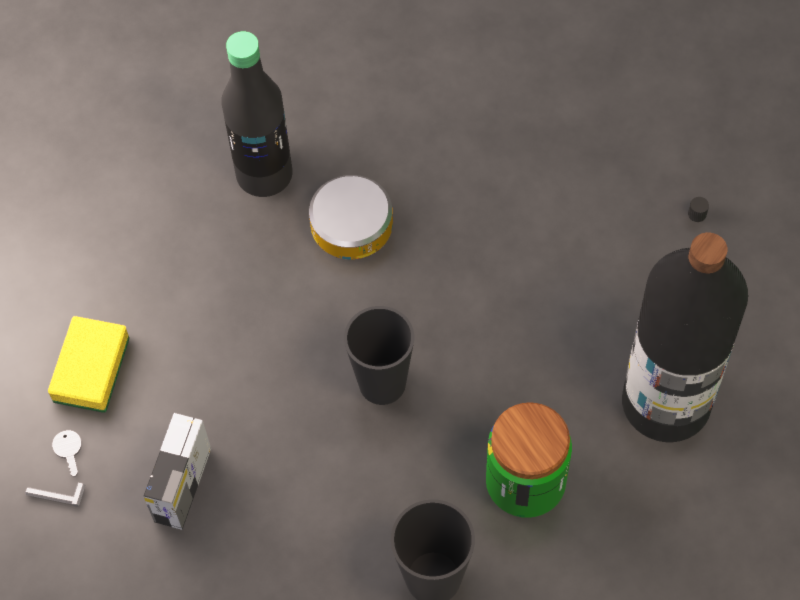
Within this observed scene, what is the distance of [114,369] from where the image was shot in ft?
5.757

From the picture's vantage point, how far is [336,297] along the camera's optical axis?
1.807 metres

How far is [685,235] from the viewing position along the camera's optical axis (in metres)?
1.831

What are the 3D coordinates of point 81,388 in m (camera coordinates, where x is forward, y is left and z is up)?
(1.737, 0.310, -0.086)

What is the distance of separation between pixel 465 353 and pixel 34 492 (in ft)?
1.447

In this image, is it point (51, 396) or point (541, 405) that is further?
point (51, 396)

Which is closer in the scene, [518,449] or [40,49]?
[518,449]

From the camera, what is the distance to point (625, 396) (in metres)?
1.721

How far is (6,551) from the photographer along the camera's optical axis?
5.547 ft

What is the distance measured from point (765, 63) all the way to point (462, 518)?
2.156ft

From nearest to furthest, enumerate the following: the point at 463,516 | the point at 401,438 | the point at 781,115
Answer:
the point at 463,516 → the point at 401,438 → the point at 781,115

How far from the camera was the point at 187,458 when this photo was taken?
5.424 ft

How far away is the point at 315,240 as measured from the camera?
1830 millimetres

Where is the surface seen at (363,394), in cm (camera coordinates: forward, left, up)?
(174.8, 3.6, -9.3)

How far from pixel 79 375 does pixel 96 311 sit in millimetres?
88

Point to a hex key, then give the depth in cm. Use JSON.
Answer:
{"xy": [58, 496], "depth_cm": 170.7}

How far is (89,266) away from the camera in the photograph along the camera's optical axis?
1829 millimetres

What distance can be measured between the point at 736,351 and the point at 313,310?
1.393ft

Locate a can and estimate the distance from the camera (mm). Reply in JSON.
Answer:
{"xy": [351, 217], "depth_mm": 1809}
